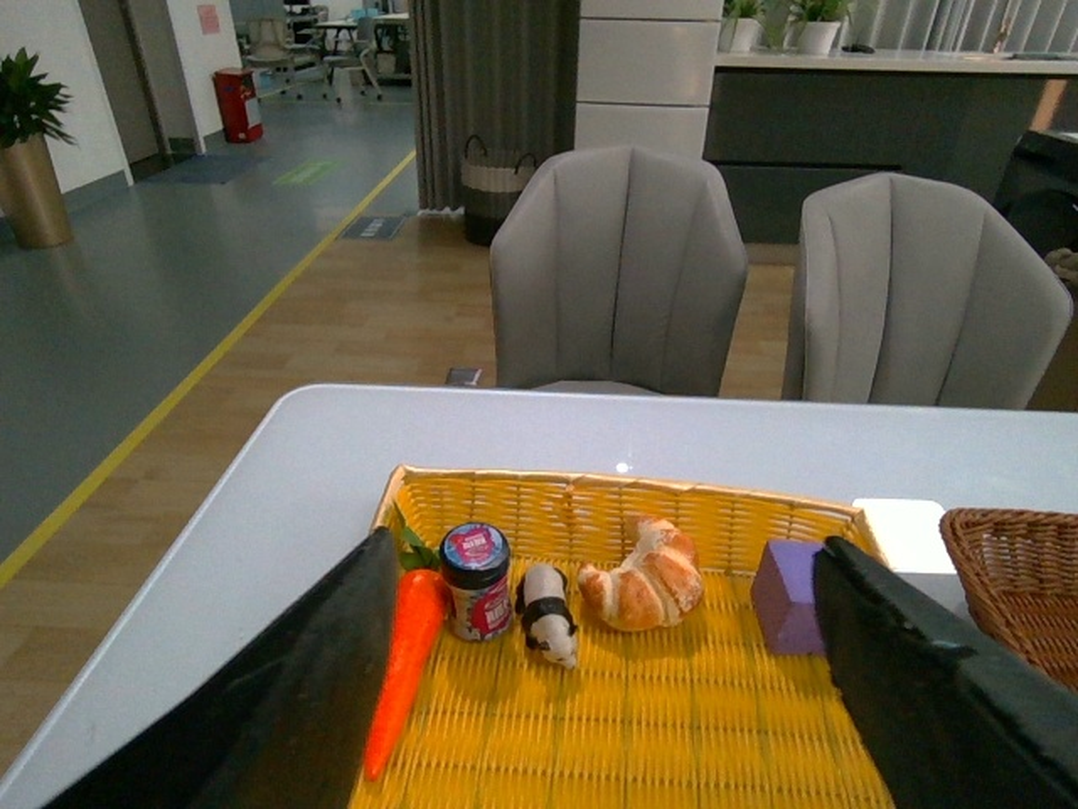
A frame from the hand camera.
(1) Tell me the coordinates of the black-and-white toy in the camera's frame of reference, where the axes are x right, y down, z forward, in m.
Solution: (0.007, 0.142, 0.455)
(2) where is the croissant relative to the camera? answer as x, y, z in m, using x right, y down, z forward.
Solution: (0.086, 0.122, 0.479)
